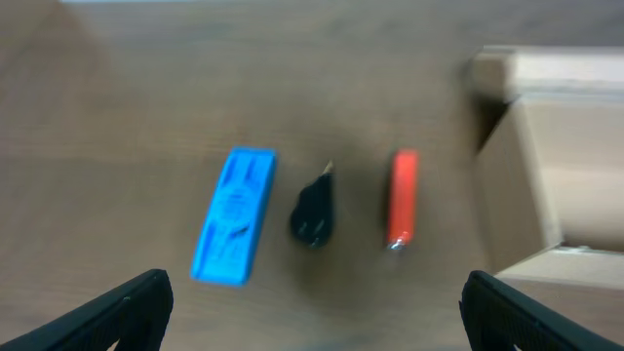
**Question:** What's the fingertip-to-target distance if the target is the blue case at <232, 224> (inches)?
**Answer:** Around 9.3 in.

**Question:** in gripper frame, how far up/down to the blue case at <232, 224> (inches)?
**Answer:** Down by 4.3 in.

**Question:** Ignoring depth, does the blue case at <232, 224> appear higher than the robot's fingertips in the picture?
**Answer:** Yes.

